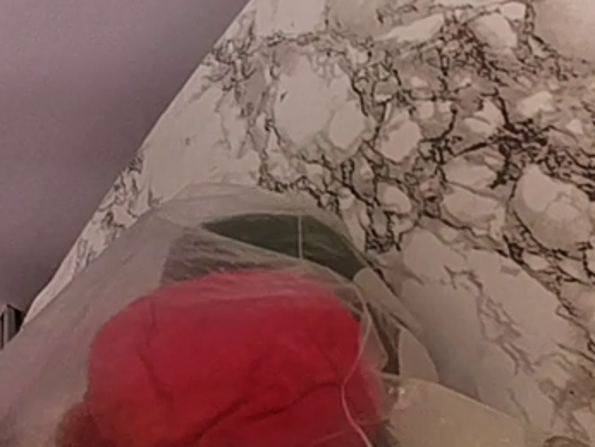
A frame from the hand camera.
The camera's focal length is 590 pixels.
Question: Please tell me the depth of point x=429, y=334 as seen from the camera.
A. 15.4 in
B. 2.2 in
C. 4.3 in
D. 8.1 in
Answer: D

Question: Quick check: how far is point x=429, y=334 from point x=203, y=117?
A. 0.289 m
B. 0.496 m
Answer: A

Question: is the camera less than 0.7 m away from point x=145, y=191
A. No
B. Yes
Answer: B

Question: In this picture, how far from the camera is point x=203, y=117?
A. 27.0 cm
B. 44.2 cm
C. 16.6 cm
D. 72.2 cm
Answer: B

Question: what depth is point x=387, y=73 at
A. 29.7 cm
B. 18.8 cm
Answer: A

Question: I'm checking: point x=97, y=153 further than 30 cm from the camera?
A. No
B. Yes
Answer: B

